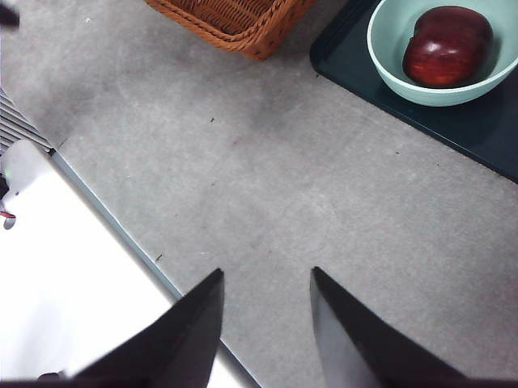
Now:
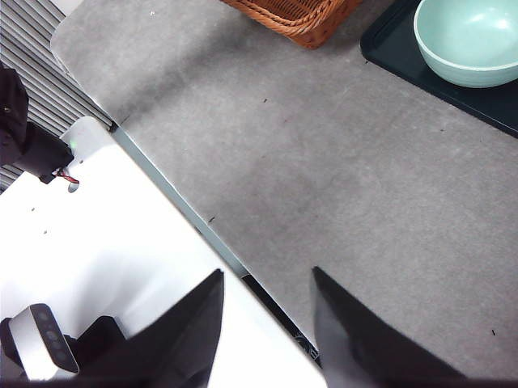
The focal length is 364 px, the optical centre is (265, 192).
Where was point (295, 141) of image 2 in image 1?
[245, 166]
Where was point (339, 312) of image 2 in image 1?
on the gripper
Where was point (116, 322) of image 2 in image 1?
[61, 377]
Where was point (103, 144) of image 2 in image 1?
[39, 172]
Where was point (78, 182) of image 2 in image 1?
[14, 217]
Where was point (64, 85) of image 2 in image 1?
hidden
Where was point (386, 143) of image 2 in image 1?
[340, 168]
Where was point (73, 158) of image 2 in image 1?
[8, 189]
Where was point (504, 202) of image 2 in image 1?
[464, 233]
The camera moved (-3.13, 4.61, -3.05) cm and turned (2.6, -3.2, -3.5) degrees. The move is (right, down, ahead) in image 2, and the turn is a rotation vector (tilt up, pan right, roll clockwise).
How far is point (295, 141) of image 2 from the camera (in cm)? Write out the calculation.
Match in image 1: (245, 166)
Lens distortion: small
With the camera's turn undone = (245, 166) rotated by (-2.6, 3.2, 3.5) degrees = (266, 182)
Parallax in y = 182 - 141 = 41 px
Pixels from centre = 182 - 192 = -10 px
Depth = (focal length * move down - pixels from centre * move ahead) / parallax = (364 * 4.61 - (-10) * (-3.05)) / 41 = (1678.04 - 30.5) / 41 = 1647.54 / 41 = 40.2 cm
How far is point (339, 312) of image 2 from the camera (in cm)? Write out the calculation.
Match in image 1: it moves with the camera, so can't triangulate
Depth: about 9.0 cm
